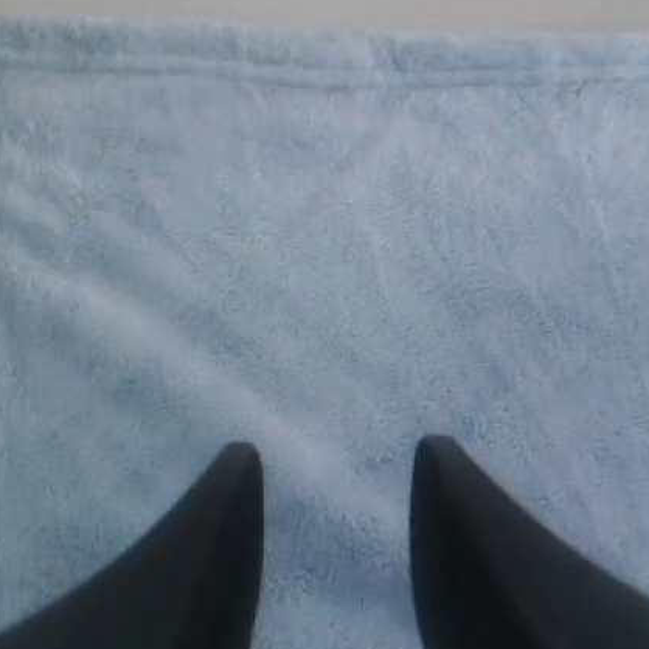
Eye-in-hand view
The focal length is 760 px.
claw alignment to the towel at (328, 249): left 0.5cm; up 0.1cm
remaining gripper advance to the towel: 17.0cm
